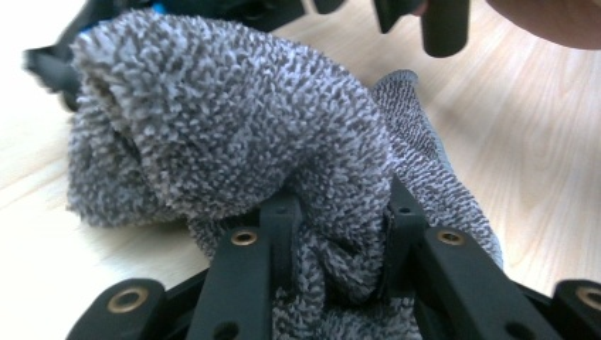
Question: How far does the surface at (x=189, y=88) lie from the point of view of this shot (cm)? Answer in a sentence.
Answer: Relative to the camera, the surface at (x=189, y=88) sits at a depth of 5.5 cm.

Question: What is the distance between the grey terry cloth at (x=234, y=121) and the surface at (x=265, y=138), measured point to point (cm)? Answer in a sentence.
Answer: Taking depth into account, the grey terry cloth at (x=234, y=121) and the surface at (x=265, y=138) are 0.7 cm apart.

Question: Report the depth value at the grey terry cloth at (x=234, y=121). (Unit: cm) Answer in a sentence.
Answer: In this image, the depth of the grey terry cloth at (x=234, y=121) is roughly 6.1 cm.

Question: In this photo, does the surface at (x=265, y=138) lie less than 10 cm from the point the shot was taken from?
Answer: yep

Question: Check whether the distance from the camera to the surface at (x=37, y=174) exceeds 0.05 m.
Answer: yep

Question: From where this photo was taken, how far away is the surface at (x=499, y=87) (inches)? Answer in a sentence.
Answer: Looking through the camera, the surface at (x=499, y=87) is about 9.1 in away.

